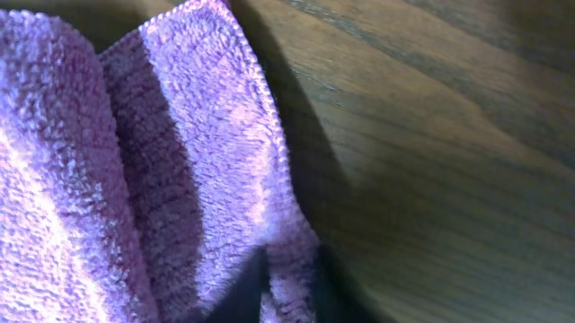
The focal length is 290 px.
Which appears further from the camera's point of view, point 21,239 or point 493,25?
point 21,239

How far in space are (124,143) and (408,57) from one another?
0.10m

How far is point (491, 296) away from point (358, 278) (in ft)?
0.13

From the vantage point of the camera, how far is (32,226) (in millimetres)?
115

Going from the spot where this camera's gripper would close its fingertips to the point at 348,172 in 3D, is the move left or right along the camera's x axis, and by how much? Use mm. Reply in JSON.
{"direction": "right", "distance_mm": 20}

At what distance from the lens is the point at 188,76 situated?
0.10 meters

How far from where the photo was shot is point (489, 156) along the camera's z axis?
84 mm

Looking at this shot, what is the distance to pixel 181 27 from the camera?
0.09 m

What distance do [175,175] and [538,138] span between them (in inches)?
4.41

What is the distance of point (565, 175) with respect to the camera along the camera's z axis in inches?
3.18

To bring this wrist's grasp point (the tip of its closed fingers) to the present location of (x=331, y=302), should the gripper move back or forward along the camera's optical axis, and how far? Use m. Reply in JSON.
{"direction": "back", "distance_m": 0.036}

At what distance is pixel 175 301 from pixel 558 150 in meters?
0.13

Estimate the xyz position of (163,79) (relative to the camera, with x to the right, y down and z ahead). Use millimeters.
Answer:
(-41, -27, 98)

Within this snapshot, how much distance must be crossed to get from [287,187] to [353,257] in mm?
33

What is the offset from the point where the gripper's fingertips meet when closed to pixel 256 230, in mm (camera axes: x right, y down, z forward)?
(-9, -11, 4)

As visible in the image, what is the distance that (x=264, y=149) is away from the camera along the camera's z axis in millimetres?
94

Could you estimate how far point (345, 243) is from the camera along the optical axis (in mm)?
96

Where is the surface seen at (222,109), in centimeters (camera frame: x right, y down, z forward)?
(-2.0, -1.7, 9.5)

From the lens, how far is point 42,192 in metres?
0.09

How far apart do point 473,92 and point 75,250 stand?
0.425 ft

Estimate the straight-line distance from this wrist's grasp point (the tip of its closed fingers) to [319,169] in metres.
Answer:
0.03

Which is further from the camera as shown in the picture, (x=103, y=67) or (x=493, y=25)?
(x=103, y=67)

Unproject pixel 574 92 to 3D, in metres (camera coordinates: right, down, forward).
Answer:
(0.078, -0.018, 0.078)

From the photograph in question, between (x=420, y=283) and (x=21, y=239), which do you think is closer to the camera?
(x=420, y=283)

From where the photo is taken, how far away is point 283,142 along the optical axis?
0.300 feet
